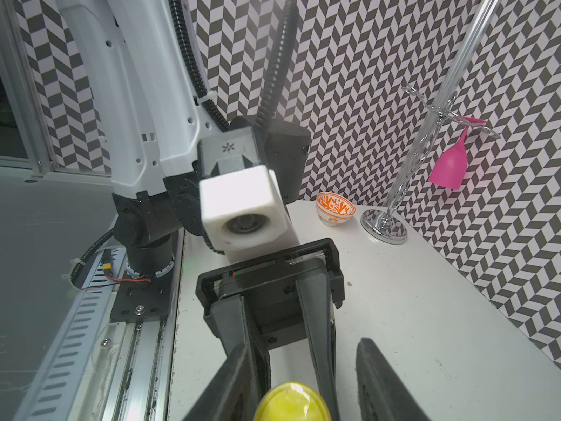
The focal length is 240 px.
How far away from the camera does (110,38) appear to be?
256mm

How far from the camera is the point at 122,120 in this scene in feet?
0.934

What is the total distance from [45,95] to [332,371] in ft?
2.279

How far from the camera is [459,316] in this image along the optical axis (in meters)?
0.521

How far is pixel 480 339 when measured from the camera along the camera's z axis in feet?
1.573

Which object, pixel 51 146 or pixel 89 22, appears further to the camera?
pixel 51 146

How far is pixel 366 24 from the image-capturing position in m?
0.584

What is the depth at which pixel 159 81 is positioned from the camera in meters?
0.238

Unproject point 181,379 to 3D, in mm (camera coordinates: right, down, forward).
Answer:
(-123, 197, 289)

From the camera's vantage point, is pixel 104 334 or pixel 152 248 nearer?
pixel 104 334

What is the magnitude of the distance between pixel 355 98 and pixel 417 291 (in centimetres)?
50.5

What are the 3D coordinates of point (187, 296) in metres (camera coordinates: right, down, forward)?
(-0.149, 0.131, 0.381)

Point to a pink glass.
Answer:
(448, 169)

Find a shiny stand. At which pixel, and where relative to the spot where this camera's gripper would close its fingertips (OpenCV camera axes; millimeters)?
(386, 225), offset (327, -9, 627)

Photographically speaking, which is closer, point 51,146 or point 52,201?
point 52,201

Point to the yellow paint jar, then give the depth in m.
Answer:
[291,403], 0.088 m

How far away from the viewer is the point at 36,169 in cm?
54.1

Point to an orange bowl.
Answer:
[335, 208]

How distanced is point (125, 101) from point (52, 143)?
1.386 ft

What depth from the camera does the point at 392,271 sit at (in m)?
0.591

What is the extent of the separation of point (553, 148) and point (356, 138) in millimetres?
432
